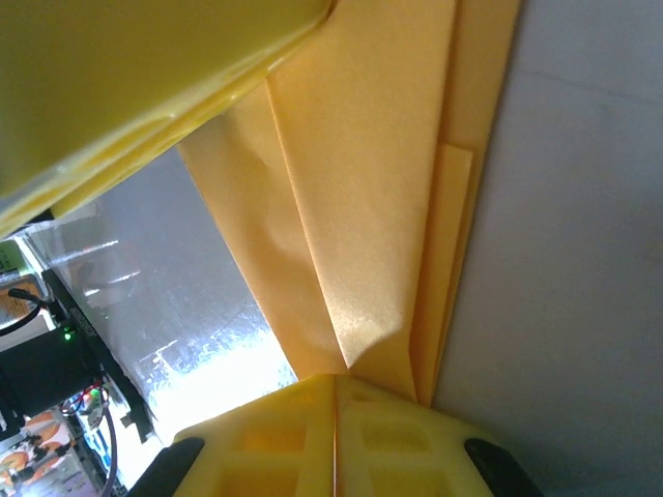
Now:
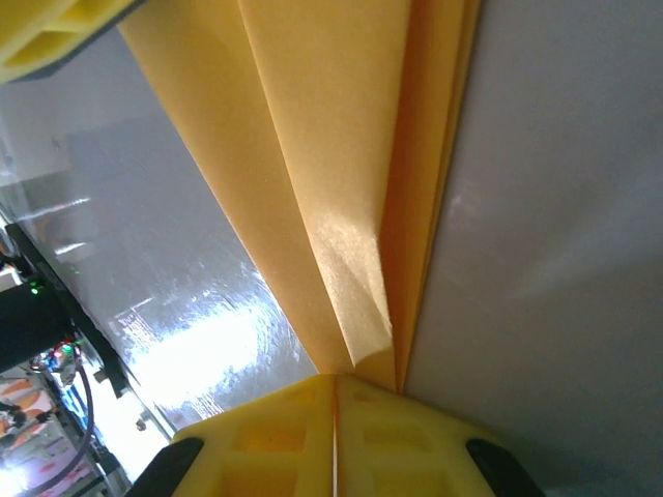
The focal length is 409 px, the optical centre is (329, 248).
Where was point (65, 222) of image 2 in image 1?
[96, 266]
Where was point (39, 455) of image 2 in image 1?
[57, 490]
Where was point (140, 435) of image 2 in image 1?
hidden
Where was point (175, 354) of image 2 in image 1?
[196, 396]
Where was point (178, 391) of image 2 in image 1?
hidden
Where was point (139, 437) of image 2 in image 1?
hidden
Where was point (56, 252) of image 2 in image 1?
[86, 291]
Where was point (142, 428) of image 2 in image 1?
hidden
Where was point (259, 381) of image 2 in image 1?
hidden
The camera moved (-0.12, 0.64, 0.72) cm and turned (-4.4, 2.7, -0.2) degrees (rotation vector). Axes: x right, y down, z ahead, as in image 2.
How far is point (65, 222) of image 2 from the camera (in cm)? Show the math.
Same point in image 1: (96, 266)
Lens distortion: small
Corrected for the turn = (96, 266) rotated by (4.4, -2.7, 0.2) degrees = (70, 234)
Disparity in y = 234 - 222 = 12 px
Pixels from centre = 234 - 248 = -14 px
Depth = (focal length · move down - pixels from centre · move ahead) / disparity = (409 · 0.64 - (-14) · 0.72) / 12 = (261.76 - (-10.08)) / 12 = 271.84 / 12 = 22.7 cm
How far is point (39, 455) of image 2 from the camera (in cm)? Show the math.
Same point in image 1: (57, 490)
Lens distortion: small
Corrected for the turn = (57, 490) rotated by (4.4, -2.7, 0.2) degrees = (40, 455)
Disparity in x = 40 - 39 = 1 px, too small to triangulate
Depth ≈ 242.4 cm
